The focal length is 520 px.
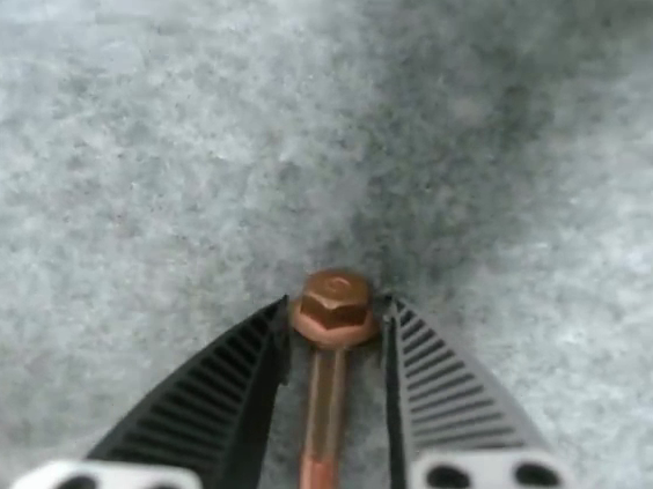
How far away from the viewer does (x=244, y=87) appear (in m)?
0.12

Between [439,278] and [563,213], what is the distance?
32mm

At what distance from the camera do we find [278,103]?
0.12 meters

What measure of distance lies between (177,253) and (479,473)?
9.4 cm

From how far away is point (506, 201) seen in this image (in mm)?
122

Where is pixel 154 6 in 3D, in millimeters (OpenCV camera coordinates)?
(-39, -54, 117)

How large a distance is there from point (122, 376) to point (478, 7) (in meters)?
0.14

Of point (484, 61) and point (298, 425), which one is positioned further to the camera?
point (298, 425)

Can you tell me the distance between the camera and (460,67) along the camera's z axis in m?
0.11

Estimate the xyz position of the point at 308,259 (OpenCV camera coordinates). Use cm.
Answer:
(-0.5, 0.4, 13.5)

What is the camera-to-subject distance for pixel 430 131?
119 mm

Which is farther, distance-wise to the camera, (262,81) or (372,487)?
(372,487)

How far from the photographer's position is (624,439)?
13.8 cm

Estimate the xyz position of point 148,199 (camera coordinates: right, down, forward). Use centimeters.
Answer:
(-4.6, -1.2, 13.5)

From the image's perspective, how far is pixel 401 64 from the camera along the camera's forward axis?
4.52 inches

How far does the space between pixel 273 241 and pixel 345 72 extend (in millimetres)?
45

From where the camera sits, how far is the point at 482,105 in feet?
0.38

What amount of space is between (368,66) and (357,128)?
0.55 inches

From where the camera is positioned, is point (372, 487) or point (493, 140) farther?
point (372, 487)

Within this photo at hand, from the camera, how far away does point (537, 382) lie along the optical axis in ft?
0.45

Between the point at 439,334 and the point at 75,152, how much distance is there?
0.10m
